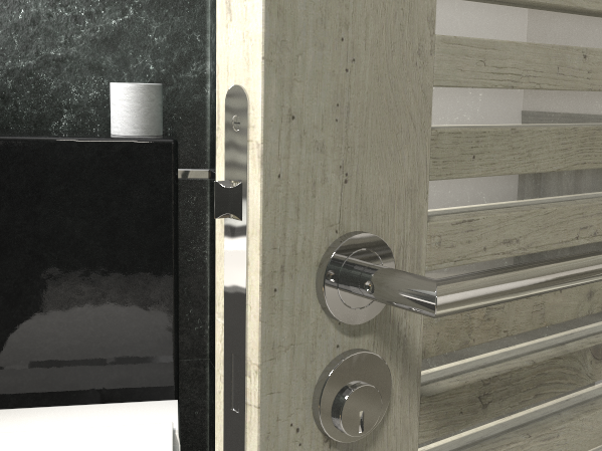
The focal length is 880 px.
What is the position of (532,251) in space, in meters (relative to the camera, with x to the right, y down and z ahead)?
(0.19, 0.02, 0.69)

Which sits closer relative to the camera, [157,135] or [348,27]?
[348,27]

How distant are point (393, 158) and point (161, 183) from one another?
5.63 feet

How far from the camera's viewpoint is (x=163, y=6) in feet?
7.92

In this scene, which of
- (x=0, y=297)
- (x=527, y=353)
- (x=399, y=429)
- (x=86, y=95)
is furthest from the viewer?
(x=86, y=95)

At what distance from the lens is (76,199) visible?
2.23 meters

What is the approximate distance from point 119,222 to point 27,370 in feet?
1.43

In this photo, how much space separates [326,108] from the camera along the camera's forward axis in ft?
1.80

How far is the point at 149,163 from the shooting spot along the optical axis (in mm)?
2241

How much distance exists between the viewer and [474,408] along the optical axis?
68cm

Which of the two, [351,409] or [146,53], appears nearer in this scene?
[351,409]

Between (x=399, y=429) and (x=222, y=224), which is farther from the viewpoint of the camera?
(x=399, y=429)

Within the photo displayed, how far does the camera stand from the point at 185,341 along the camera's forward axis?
2.58 m

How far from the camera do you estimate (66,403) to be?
2320 mm

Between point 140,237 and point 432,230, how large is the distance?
172cm

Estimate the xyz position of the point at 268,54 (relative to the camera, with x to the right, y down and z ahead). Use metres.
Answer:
(-0.02, -0.10, 0.52)

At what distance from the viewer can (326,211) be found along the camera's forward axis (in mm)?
561

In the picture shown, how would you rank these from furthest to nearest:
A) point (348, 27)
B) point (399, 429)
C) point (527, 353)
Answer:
point (527, 353) → point (399, 429) → point (348, 27)

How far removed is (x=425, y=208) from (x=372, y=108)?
87 mm

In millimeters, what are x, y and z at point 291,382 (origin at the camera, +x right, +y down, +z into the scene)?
(-5, 100, 564)

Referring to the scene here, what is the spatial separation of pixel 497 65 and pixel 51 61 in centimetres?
196

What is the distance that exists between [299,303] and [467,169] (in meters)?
0.17

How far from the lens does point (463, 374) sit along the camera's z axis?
0.69 m
